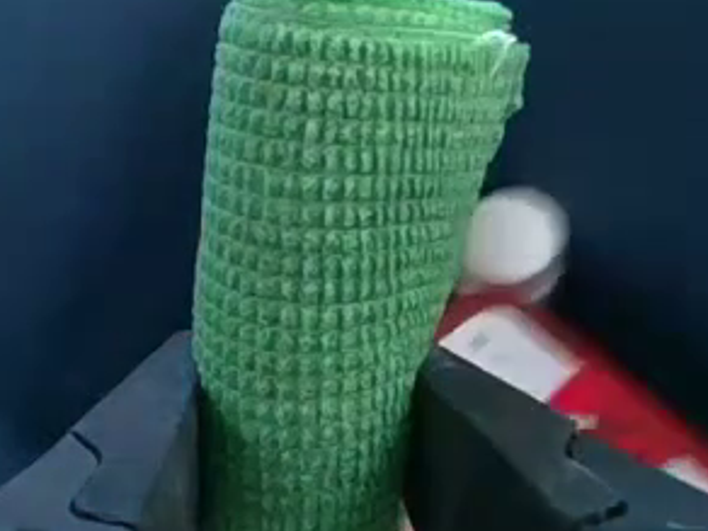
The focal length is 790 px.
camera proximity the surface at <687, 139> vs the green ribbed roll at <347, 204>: green ribbed roll at <347, 204>
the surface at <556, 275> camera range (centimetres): 30
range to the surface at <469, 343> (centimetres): 28
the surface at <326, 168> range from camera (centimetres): 8
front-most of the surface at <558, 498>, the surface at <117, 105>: surface at <558, 498>
